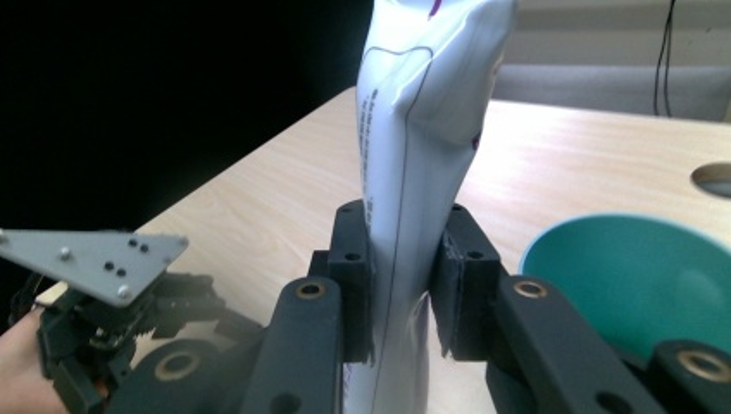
Of the surface at <343, 164> and the surface at <504, 313>, the shallower in depth is the surface at <504, 313>.
From the lens, the white tube at <426, 130> is about 0.073 meters away.
The surface at <168, 307> has a depth from the camera of 0.261 meters.
Looking through the camera, the surface at <390, 154> is about 0.075 meters away.
